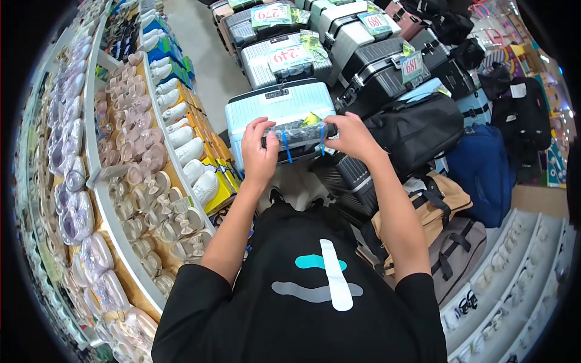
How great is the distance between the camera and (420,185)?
645mm

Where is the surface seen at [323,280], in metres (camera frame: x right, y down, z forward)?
(0.043, 0.165, 0.282)

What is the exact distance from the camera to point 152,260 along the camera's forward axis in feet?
1.639

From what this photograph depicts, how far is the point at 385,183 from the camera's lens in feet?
1.110

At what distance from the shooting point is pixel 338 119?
377mm

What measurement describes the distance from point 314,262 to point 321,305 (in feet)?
0.346

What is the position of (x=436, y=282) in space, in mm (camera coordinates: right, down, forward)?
(566, 406, 518)

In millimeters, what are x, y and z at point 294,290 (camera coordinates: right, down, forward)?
(-5, 161, 244)

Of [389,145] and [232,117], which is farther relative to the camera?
[232,117]

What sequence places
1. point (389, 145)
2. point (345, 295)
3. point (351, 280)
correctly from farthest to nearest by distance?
1. point (389, 145)
2. point (351, 280)
3. point (345, 295)

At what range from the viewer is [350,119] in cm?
37.0

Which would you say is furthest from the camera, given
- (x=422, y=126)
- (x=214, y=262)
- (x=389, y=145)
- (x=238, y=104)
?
(x=238, y=104)

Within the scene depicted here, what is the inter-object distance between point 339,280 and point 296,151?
0.565 metres

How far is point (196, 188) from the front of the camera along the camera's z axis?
68.9 cm

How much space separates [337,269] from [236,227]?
0.211m

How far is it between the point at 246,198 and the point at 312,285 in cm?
21.2

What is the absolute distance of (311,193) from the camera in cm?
140.8

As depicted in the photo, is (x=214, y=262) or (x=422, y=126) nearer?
(x=214, y=262)

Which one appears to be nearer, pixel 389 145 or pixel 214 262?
pixel 214 262

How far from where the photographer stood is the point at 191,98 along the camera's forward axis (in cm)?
101.1

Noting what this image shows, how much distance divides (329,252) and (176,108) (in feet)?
3.384

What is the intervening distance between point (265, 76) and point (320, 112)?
0.308 m

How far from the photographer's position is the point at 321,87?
2.298 feet
